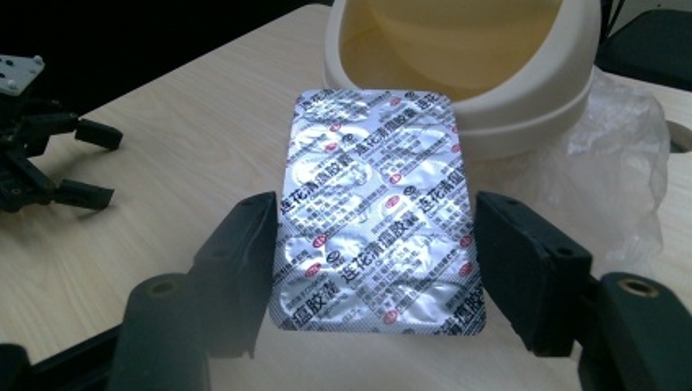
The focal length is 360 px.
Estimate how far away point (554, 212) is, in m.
0.176
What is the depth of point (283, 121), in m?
0.399
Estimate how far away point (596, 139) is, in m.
0.177
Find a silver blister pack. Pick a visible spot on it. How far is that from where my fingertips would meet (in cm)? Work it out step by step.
Where the fingertips would meet: pixel (373, 215), depth ≈ 11.2 cm
Silver blister pack: pixel (377, 272), depth ≈ 8.6 cm
Ahead = object depth - fingertip depth = 8.6 - 11.2 = -2.6 cm
Right of the fingertips ≈ -0.1 cm
Down from the fingertips ≈ 1.2 cm
Distance = sqrt(ahead^2 + right^2 + down^2) = sqrt((-2.6)^2 + (-0.1)^2 + 1.2^2) = 2.9 cm
